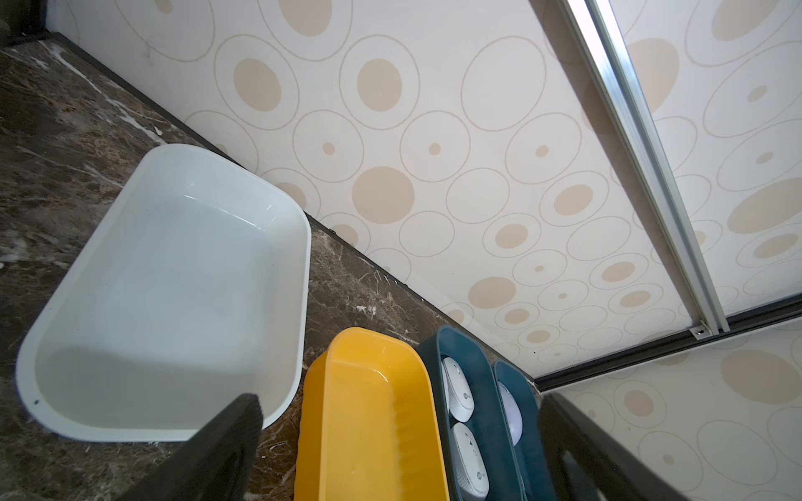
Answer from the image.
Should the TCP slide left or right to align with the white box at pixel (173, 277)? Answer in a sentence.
With respect to the fingers, the white box is located on the left.
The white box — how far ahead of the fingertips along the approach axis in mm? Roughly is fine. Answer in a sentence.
Along the gripper's pointing direction, the white box lies ahead of the fingertips by 170 millimetres.
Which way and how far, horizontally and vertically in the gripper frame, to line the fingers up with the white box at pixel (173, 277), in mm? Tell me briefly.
The gripper should go 218 millimetres left and 57 millimetres down.
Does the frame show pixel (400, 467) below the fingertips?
Yes.
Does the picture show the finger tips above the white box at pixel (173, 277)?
No.
